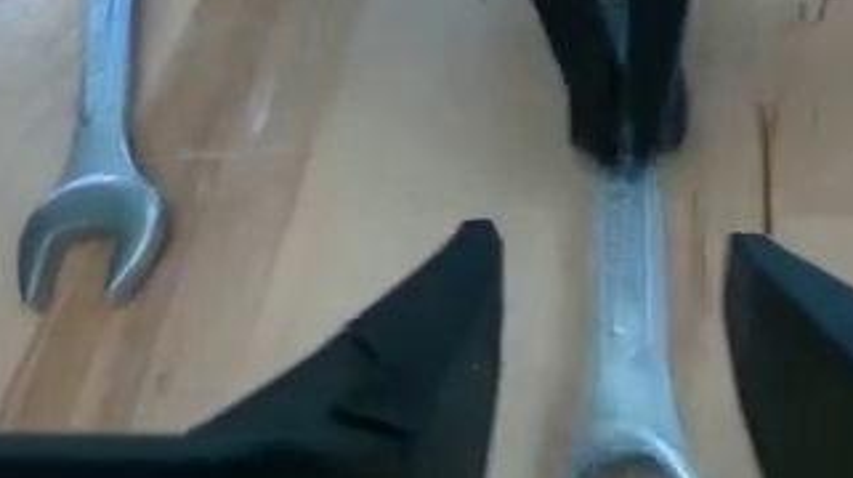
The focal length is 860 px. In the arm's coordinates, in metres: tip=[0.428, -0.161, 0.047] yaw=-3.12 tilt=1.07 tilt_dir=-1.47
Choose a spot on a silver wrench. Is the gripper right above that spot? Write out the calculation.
Silver wrench: pixel (107, 200)
Going straight down, the gripper lands at: (631, 385)
Error right in the picture ≈ -0.100 m
Error up in the picture ≈ 0.042 m
Picture right, in the arm's axes = (cos(yaw), sin(yaw)) = (cos(-3.12), sin(-3.12)) = (-1.000, -0.022)
Picture up, in the arm's axes = (-sin(yaw), cos(yaw)) = (0.022, -1.000)
Move = error right × picture right + error up × picture up = -0.100 × (-1.000, -0.022) + 0.042 × (0.022, -1.000) = (0.101, -0.040) m
New position = tip + move = (0.428, -0.161) + (0.101, -0.040) = (0.529, -0.201) m
Distance to move = √(0.101² + (-0.040)²) = 0.109 m
Lined up (within 0.02 m)? 0.109 ≥ 0.02, so no
